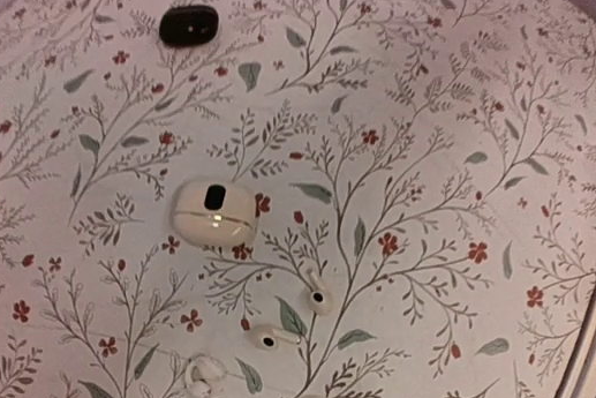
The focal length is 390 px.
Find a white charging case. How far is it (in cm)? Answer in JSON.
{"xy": [214, 211], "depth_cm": 24.6}
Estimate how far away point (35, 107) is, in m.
0.285
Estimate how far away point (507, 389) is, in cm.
25.4
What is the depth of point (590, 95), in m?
0.345
